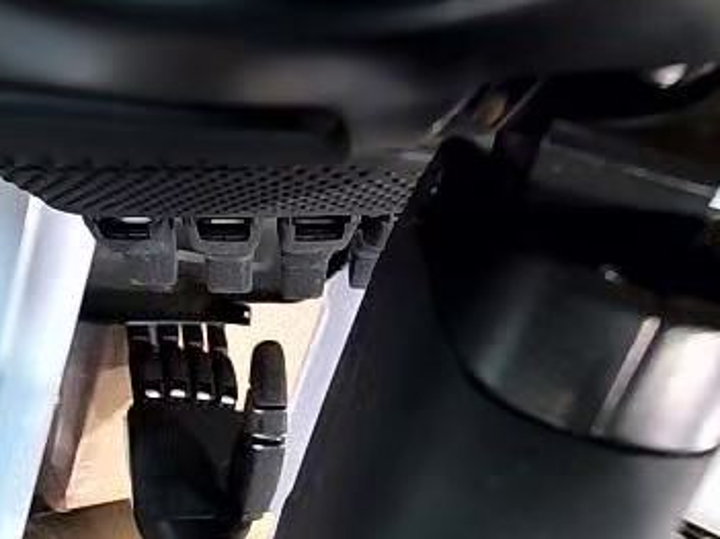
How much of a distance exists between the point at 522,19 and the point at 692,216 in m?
0.022

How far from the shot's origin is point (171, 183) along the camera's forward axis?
0.278 feet

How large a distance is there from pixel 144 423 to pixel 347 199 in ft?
1.004

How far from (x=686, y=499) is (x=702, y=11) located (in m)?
0.041

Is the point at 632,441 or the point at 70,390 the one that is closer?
the point at 632,441

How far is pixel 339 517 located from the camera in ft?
0.209

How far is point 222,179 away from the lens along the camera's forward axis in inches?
3.26

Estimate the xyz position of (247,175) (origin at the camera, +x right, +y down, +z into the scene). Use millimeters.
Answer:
(-15, -12, 81)

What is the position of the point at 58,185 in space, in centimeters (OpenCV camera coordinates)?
(-4.4, -1.2, 8.9)

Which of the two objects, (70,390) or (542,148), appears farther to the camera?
(70,390)

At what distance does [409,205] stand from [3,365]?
0.951 feet

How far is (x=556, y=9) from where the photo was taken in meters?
0.047

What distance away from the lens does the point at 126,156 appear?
2.49 inches

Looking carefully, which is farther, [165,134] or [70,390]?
[70,390]

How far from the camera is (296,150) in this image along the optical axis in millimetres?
61

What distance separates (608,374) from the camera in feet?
0.173

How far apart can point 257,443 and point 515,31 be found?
323 mm

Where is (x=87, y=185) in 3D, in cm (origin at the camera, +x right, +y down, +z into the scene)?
(-4.0, -1.2, 8.9)

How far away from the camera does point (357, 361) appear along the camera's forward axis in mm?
66

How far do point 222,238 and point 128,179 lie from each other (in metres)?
0.040

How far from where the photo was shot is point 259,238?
127mm
